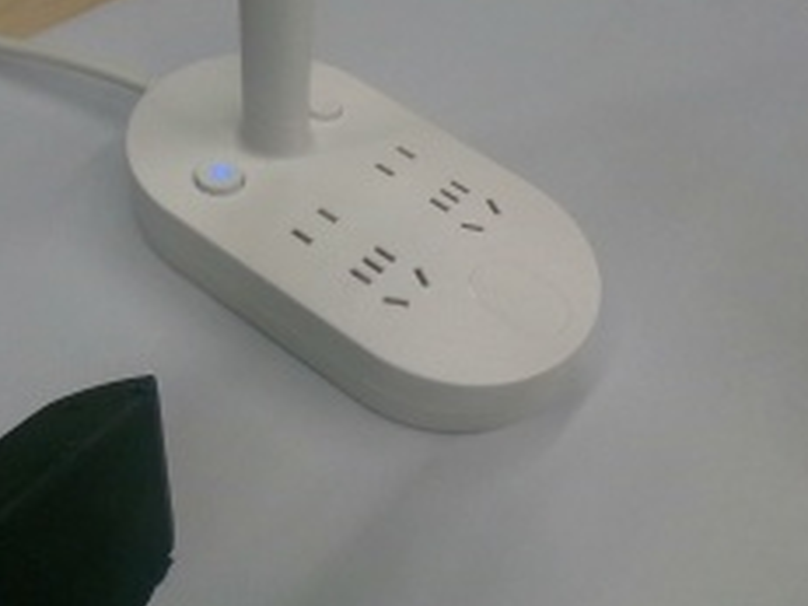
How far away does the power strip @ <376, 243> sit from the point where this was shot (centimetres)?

It's 25.0 cm away.

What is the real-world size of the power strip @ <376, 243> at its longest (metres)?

I'd say 0.175 m.

